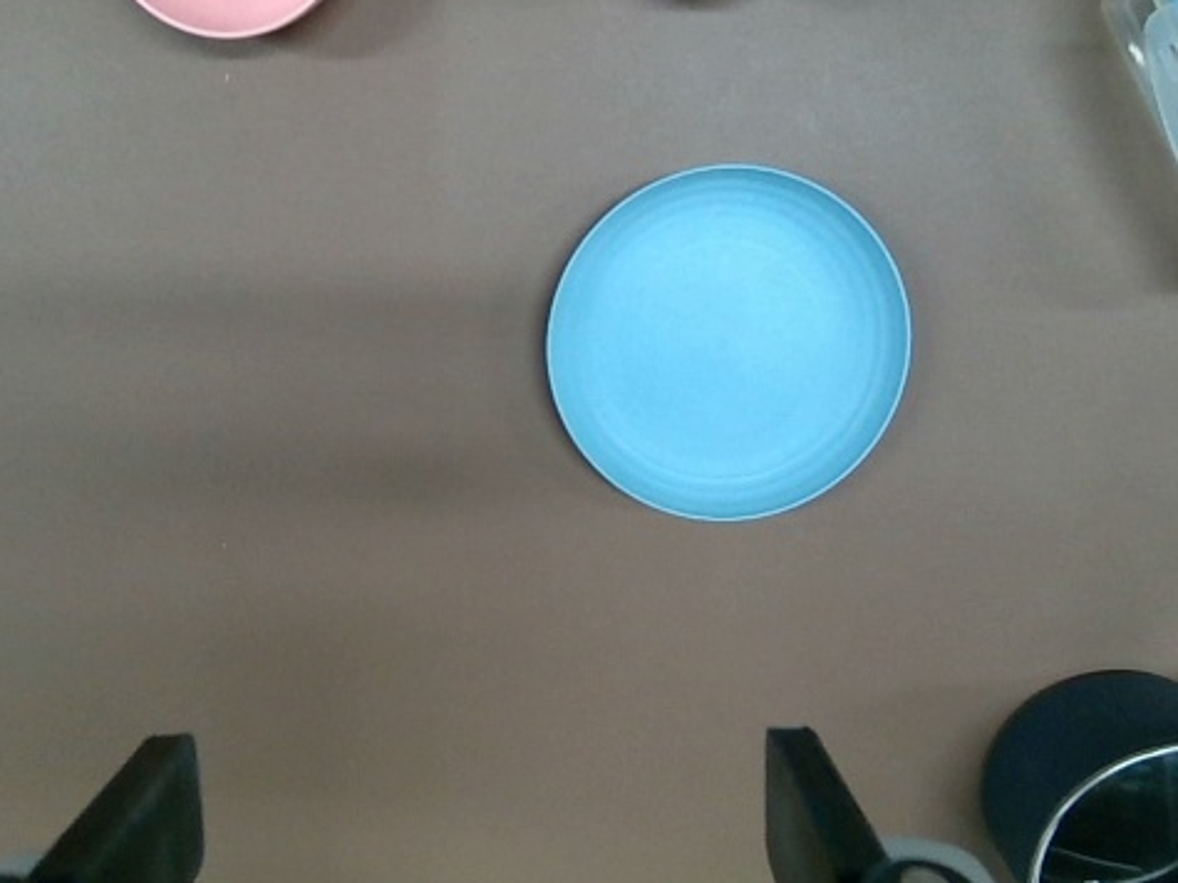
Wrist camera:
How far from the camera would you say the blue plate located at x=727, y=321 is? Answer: 22 inches
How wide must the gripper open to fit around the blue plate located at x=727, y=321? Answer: 8 inches
